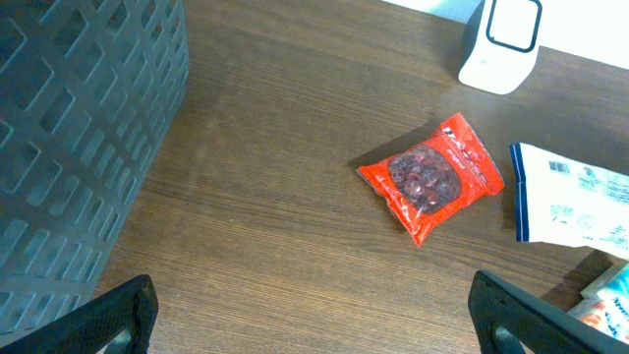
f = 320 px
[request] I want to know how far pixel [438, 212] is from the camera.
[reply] 14.6 inches.
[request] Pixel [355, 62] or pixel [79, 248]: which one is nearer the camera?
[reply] Pixel [79, 248].
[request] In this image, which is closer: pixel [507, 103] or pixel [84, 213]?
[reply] Pixel [84, 213].
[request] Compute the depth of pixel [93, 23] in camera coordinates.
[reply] 7.3 inches.
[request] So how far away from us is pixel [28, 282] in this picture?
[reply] 7.7 inches.
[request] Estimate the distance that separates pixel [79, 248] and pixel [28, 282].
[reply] 2.0 inches.
